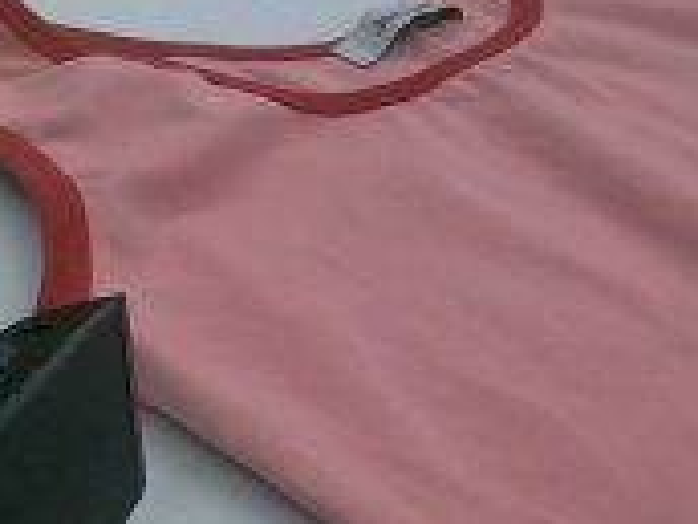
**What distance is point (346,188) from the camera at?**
23 cm

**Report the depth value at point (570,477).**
16 cm

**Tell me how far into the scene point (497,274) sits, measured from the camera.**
20 cm

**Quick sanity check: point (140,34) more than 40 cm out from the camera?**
no

